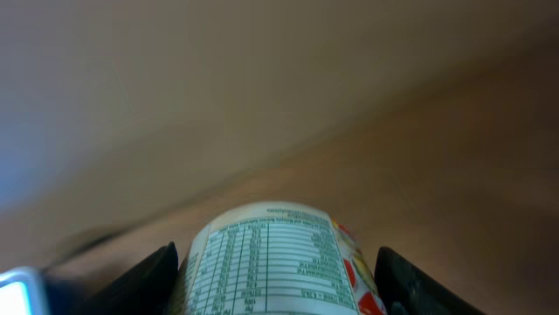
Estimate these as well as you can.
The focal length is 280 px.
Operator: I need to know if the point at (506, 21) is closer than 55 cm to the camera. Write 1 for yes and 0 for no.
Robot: 1
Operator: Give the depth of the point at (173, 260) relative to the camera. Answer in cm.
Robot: It's roughly 9.0 cm from the lens.
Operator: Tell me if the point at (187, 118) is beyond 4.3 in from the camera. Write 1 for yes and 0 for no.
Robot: 1
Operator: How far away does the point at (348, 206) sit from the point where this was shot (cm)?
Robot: Its depth is about 30.8 cm.
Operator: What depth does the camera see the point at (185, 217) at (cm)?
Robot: I'd estimate 35.2 cm.
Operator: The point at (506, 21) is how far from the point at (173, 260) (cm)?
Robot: roughly 42.6 cm
